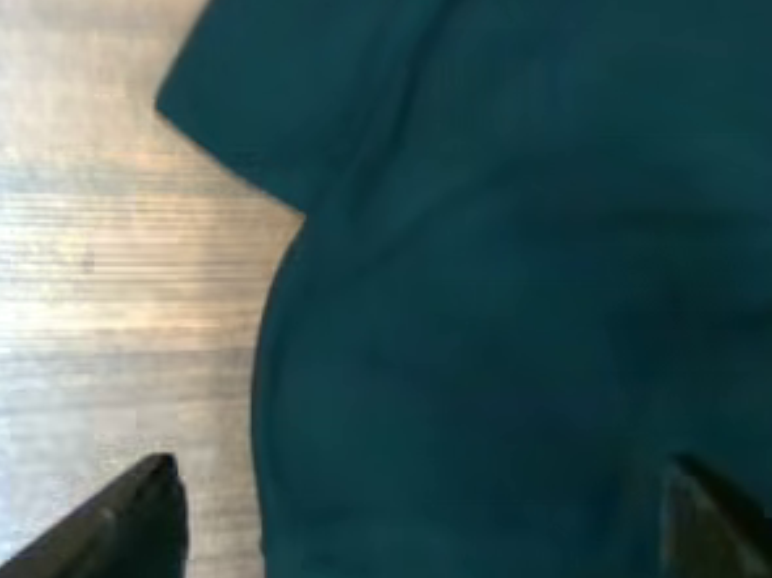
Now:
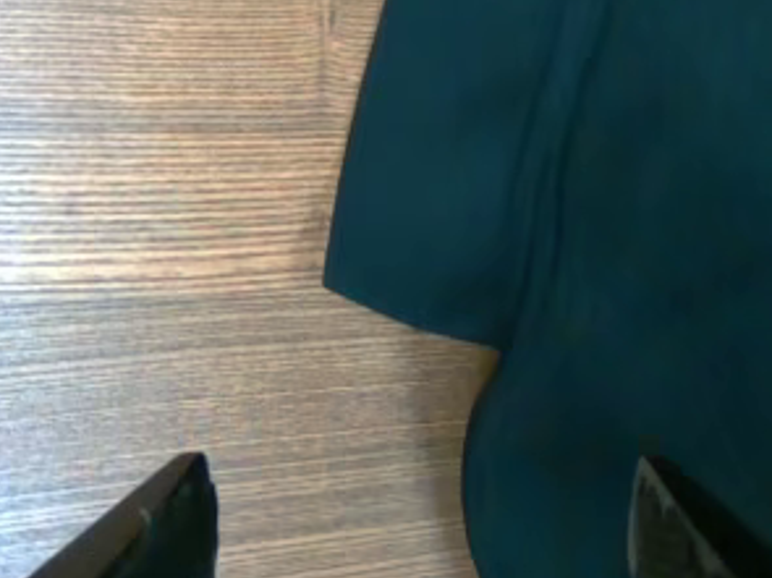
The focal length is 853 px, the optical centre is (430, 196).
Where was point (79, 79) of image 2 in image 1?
[101, 144]
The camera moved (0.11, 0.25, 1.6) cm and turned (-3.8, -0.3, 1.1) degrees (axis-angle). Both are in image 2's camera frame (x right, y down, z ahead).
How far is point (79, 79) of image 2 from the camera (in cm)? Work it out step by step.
Match in image 1: (101, 144)
Lens distortion: small
Corrected for the turn = (101, 144) rotated by (3.8, 0.3, -1.1) degrees = (103, 93)
Shift in x = 103 - 79 = 24 px
Pixels from centre = 103 - 430 = -327 px
Depth = (focal length * move right - pixels from centre * move ahead) / shift = (853 * 0.11 - (-327) * 1.6) / 24 = (93.83 - (-523.2)) / 24 = 617.03 / 24 = 25.7 cm
